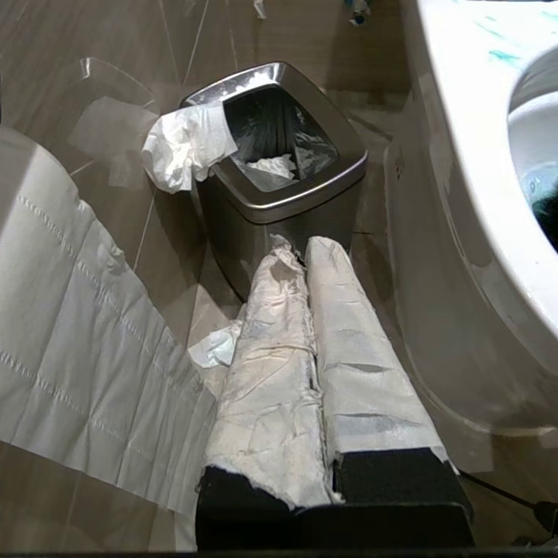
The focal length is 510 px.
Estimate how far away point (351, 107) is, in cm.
115.7
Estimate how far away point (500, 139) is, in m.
0.447
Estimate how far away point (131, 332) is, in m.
0.286
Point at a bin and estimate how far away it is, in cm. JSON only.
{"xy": [292, 194], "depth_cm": 58.9}
